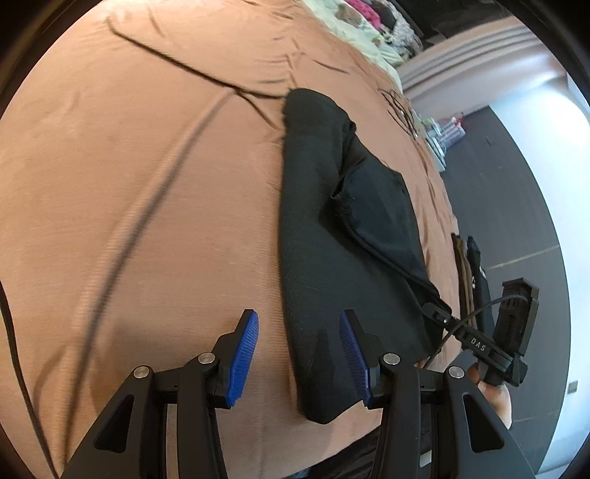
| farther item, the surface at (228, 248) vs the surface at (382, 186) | The surface at (382, 186). |
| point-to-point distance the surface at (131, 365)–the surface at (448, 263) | 60.7 centimeters. |
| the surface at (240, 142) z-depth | 15.9 centimeters. |
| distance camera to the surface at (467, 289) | 49.6 centimeters. |
